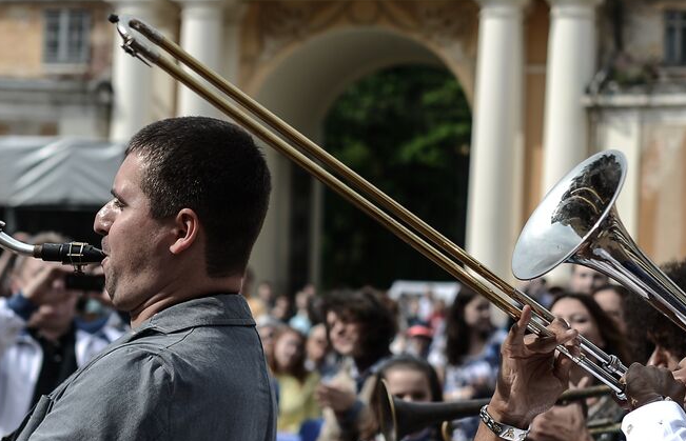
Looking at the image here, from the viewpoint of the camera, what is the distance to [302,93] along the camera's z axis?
1495 inches

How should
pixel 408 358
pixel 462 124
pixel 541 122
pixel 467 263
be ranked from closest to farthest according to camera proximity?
pixel 467 263 < pixel 408 358 < pixel 541 122 < pixel 462 124

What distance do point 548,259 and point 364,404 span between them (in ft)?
9.20

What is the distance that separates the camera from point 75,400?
7.65 ft

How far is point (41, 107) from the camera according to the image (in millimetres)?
36676

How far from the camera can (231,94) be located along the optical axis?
2657 mm

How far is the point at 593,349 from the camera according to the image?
251 centimetres

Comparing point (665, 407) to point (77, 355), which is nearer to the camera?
point (665, 407)

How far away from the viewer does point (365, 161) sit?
47.7 metres

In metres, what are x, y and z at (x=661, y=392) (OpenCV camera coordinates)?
(0.59, 0.32, 2.38)

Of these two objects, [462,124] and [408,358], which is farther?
[462,124]

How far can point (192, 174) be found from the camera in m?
2.48

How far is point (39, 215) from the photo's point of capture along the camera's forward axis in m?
23.5

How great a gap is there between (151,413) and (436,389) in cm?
286

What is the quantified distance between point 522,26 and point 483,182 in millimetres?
4116

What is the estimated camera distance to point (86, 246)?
273cm

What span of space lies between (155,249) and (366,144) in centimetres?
4675

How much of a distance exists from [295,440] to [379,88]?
42092mm

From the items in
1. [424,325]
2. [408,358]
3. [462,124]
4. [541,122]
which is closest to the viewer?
[408,358]

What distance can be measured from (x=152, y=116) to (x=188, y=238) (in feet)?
108

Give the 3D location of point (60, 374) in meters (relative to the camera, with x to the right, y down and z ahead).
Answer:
(-1.09, 0.60, 5.18)

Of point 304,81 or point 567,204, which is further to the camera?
point 304,81

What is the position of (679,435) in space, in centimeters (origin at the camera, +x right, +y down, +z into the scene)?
(58, 37, 222)
